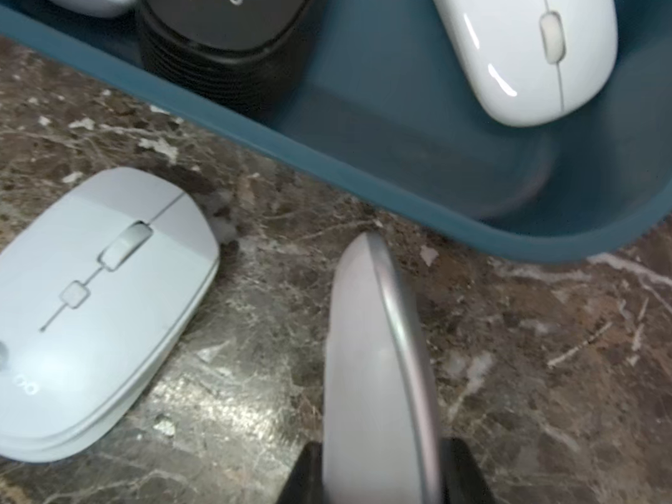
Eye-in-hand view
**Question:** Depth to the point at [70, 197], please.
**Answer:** About 5.9 in.

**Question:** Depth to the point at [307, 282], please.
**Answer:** About 6.6 in.

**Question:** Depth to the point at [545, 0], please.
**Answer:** About 5.3 in.

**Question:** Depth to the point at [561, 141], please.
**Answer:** About 6.3 in.

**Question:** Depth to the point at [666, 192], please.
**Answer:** About 3.8 in.

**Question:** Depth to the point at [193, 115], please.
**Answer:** About 4.0 in.

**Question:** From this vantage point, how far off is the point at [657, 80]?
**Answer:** About 4.8 in.

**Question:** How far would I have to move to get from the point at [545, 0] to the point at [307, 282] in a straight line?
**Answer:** About 5.0 in.

